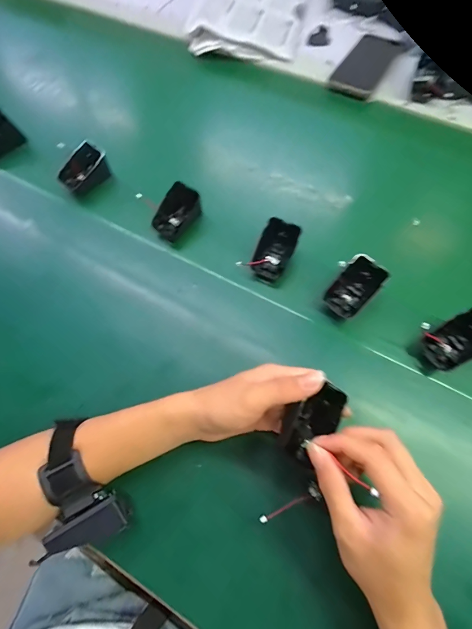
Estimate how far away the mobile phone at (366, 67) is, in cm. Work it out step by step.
Edges: (387, 39), (345, 94)
True size across the view ≈ 11.8 cm
Apparent size = √((387 - 345)² + (94 - 39)²) = 69 px
Focal length ≈ 340 px
Distance = focal length × true size / apparent size = 340 × 11.8 / 69 = 58.1 cm
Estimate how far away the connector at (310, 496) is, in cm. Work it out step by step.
Edges: (262, 524), (318, 487)
True size across the view ≈ 6.0 cm
Apparent size = √((318 - 262)² + (524 - 487)²) = 67 px
Distance = focal length × true size / apparent size = 340 × 6.0 / 67 = 30.4 cm
